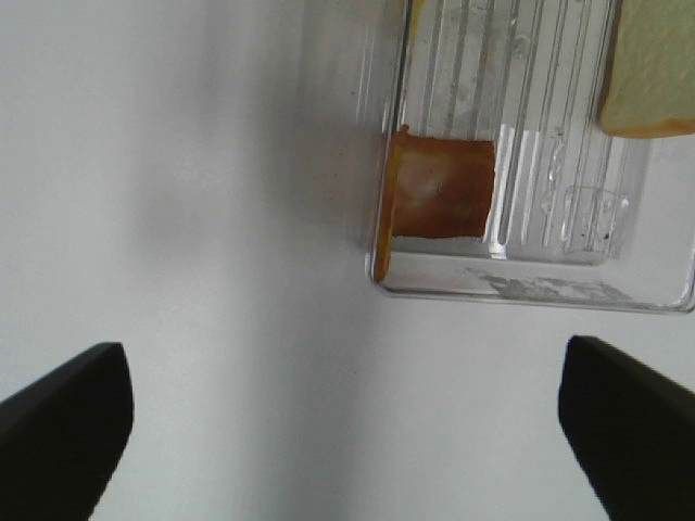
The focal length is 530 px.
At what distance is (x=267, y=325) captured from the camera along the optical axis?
0.760 feet

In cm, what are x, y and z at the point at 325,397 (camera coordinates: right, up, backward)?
(-0.9, -7.3, -24.2)

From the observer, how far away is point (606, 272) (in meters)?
0.258

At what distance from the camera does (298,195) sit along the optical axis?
22.5 cm

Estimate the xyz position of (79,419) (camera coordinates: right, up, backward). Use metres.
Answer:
(-0.048, -0.033, -0.099)

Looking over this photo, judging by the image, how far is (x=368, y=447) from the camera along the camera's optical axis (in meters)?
0.249

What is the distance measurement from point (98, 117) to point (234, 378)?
0.391 ft

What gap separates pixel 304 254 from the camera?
230 millimetres

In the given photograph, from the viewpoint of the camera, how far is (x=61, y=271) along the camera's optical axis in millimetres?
213

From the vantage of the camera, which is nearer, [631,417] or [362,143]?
[631,417]

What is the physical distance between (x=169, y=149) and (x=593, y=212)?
19.0 cm

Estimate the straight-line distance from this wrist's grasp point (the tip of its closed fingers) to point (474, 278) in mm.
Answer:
106

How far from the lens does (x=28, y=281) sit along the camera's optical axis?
0.211 m

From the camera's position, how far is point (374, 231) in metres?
0.232

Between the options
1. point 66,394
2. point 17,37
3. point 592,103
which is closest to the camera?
point 66,394

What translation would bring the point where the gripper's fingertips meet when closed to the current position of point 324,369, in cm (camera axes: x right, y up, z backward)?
(-0.9, -2.8, -11.9)

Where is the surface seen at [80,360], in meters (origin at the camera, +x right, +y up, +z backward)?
(-0.052, -0.024, -0.105)

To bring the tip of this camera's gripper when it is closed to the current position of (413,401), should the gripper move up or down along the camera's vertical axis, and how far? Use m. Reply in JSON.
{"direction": "down", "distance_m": 0.045}

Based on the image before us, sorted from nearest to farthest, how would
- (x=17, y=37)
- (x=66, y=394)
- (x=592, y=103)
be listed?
(x=66, y=394) < (x=17, y=37) < (x=592, y=103)

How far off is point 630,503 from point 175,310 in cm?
17.6

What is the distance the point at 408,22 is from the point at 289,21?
0.049 meters

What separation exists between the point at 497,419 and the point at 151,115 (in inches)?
8.15

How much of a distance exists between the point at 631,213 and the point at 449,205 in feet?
0.304

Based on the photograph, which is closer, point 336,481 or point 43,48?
point 43,48

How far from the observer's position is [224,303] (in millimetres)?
227

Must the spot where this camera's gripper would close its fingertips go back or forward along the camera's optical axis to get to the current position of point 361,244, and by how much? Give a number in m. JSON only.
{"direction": "forward", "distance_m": 0.113}

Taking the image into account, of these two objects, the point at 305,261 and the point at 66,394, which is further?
the point at 305,261
